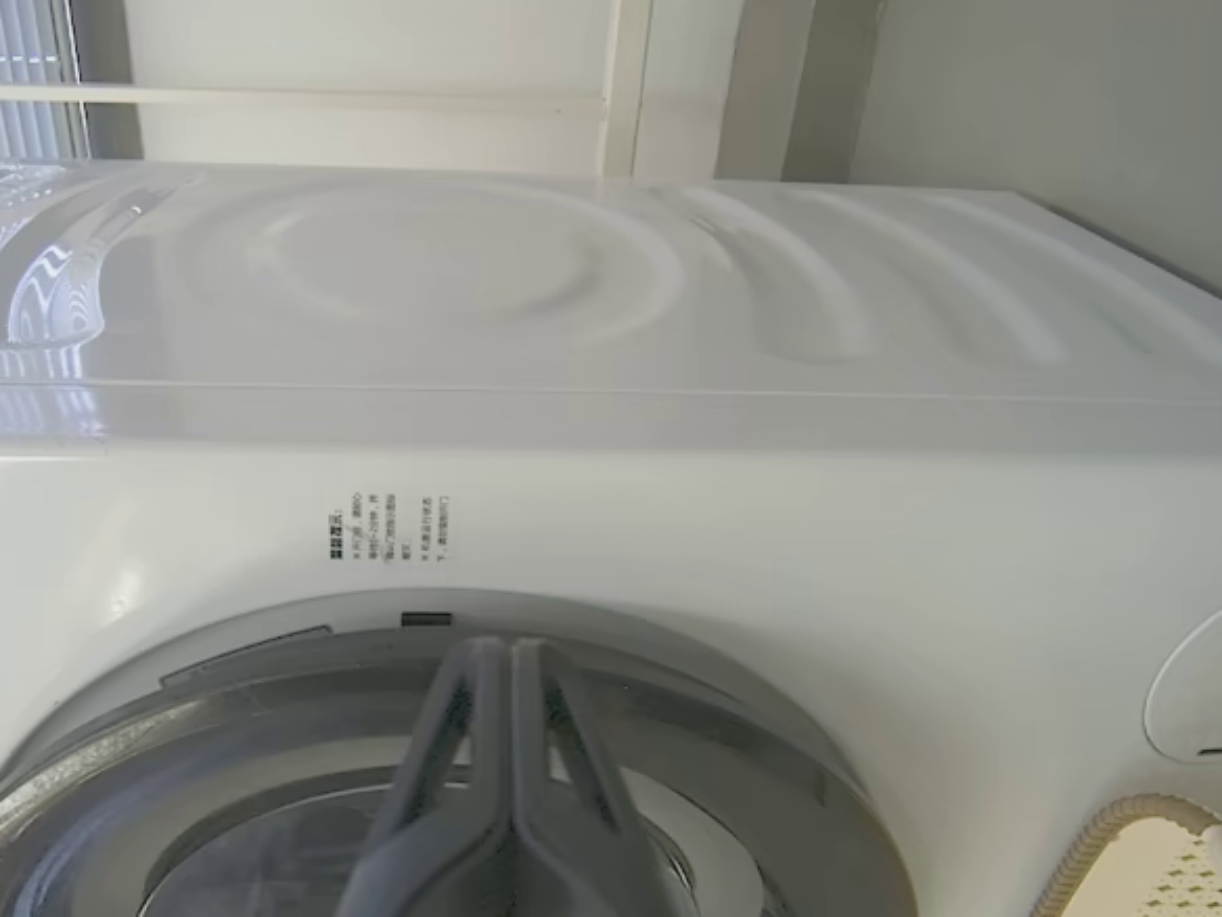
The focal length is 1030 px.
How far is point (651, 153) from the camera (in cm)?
113.0
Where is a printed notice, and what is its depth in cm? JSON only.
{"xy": [390, 528], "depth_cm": 37.8}
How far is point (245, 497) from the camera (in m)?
0.372
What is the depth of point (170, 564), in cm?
38.5
